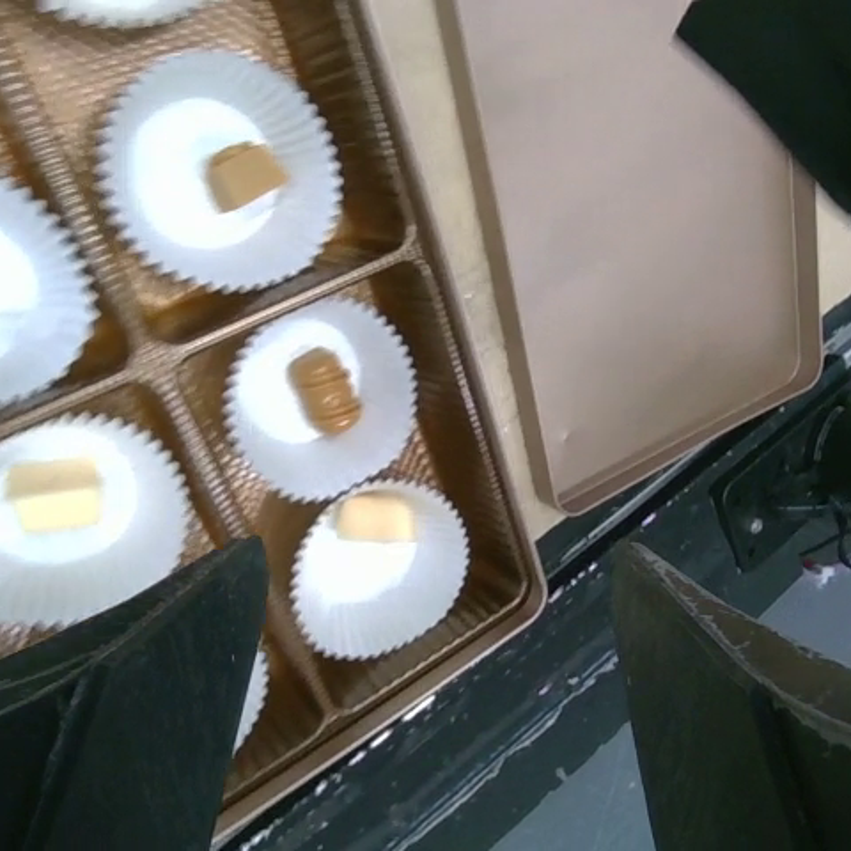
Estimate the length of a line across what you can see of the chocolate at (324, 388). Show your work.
Real span: about 3.4 cm
Endpoints: (307, 351), (344, 431)
Span in the image = sqrt((344 - 307)^2 + (431 - 351)^2) = 88 px
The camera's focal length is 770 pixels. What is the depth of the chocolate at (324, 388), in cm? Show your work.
Depth = focal length * real span / span in the image = 770 * 3.4 / 88 = 29.8 cm
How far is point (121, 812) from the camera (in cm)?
8.4
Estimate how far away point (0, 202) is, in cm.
21.6
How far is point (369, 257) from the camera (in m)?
0.26
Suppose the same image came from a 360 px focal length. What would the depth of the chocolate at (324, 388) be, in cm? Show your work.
Depth = focal length * real span / span in the image = 360 * 3.4 / 88 = 13.9 cm
